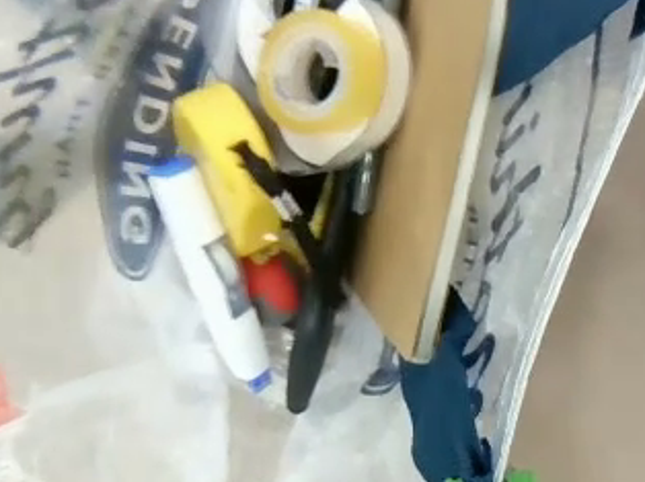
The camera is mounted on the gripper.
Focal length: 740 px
the point at (598, 327) depth estimate (inches): 13.8
the point at (613, 419) observed depth (inches): 13.9
lens-to-point at (572, 472) distance (inches): 14.0
the point at (522, 417) / the point at (572, 472) distance (inches): 1.6
the point at (565, 353) range from camera (inches): 13.9
viewer distance to the point at (522, 417) (inches): 14.1
